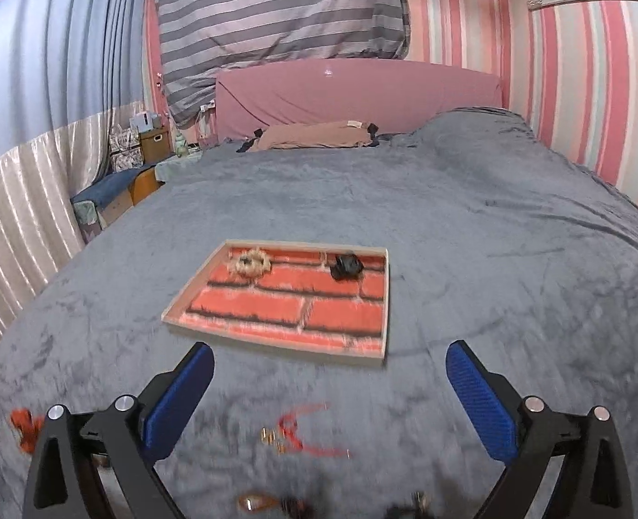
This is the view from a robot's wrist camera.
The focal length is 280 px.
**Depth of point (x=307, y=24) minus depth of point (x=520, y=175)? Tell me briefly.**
About 71.6 centimeters further away.

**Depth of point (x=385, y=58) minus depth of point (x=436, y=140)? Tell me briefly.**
About 21.7 centimeters further away.

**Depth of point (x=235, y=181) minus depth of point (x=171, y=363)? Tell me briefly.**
About 66.1 centimeters further away.

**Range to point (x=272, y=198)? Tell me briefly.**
Around 83.7 centimeters.

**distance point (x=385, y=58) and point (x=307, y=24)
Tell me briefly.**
About 56.6 centimeters apart.

